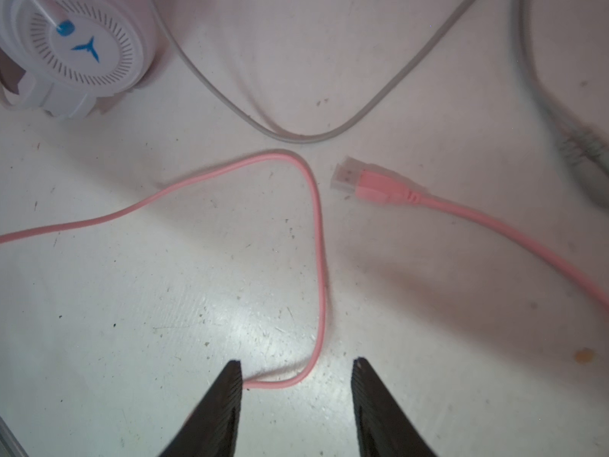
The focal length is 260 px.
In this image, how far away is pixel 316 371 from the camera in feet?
0.540

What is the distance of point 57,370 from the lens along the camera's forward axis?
10.11 inches

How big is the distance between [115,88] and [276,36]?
14.2 cm

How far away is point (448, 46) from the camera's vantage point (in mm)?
146

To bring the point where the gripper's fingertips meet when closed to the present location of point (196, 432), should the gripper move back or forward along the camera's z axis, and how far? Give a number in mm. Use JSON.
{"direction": "back", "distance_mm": 33}

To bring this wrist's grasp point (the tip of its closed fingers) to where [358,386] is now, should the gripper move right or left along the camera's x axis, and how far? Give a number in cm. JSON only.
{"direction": "right", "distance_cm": 2.3}

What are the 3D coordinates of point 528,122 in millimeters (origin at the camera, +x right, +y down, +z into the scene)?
(113, -50, 133)

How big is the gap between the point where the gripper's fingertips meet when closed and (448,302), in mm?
95

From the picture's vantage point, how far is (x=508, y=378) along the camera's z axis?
0.132m

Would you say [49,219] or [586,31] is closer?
[586,31]

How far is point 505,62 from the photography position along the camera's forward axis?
0.137 metres

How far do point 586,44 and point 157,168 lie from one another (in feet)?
0.924

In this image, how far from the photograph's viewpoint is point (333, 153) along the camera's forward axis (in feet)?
0.546

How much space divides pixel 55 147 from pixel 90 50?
6.23 inches

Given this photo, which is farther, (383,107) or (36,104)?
(36,104)

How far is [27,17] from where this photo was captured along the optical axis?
15.0 cm

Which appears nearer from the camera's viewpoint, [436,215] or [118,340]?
[436,215]

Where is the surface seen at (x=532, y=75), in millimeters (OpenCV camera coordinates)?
(115, -72, 132)

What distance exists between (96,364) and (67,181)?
0.178 meters

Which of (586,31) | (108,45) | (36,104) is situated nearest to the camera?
(586,31)

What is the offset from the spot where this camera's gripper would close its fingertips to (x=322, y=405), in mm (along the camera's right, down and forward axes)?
(15, 55, 68)

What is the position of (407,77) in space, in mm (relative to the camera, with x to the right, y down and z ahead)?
(61, -84, 153)

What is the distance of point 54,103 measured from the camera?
0.689ft

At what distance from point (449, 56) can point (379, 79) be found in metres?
0.038

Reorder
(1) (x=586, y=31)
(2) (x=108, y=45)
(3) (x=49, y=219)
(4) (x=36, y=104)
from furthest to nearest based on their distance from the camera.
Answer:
(3) (x=49, y=219)
(4) (x=36, y=104)
(2) (x=108, y=45)
(1) (x=586, y=31)

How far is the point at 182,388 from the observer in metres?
0.201

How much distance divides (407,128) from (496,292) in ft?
0.314
